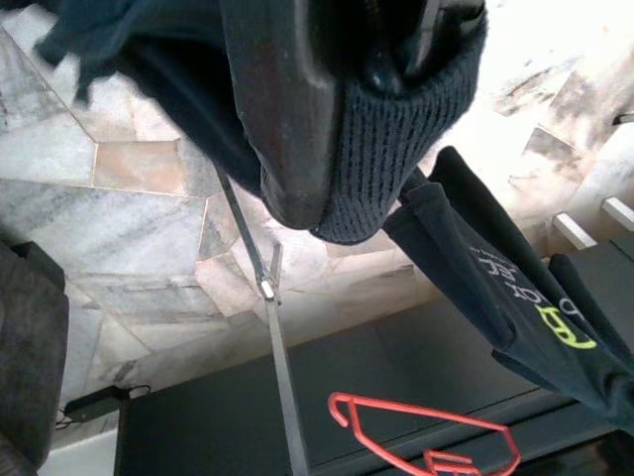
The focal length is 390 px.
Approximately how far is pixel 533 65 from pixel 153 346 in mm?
1364

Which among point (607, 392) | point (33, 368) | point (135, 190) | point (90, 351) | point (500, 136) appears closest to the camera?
point (607, 392)

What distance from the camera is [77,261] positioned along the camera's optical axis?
3.328ft

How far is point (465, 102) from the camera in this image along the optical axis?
7.0cm

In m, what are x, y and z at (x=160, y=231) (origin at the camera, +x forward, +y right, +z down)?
(1.016, -0.395, -0.019)

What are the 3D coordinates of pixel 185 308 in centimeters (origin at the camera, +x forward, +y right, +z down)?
(123.5, -40.4, 21.5)

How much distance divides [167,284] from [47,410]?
0.427 metres

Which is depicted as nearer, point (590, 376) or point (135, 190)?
point (590, 376)

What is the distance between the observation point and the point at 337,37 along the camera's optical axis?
68 millimetres

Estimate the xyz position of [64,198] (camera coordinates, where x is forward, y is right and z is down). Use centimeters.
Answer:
(89.4, -56.5, -9.0)

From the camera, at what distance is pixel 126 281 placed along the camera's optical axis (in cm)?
110.0

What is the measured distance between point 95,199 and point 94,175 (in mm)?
66

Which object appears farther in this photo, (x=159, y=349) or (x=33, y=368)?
(x=159, y=349)

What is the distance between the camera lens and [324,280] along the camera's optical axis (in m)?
1.326

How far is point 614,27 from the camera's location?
0.944 metres

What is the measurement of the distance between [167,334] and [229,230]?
0.480 meters

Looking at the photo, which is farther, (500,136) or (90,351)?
(90,351)

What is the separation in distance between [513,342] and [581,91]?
0.938 metres

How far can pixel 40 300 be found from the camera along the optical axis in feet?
2.838

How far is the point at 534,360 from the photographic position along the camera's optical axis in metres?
0.426

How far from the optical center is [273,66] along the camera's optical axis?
0.074 metres

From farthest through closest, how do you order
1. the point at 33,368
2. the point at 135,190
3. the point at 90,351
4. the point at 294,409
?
the point at 90,351 > the point at 135,190 > the point at 33,368 > the point at 294,409

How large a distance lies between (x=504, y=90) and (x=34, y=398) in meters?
1.239
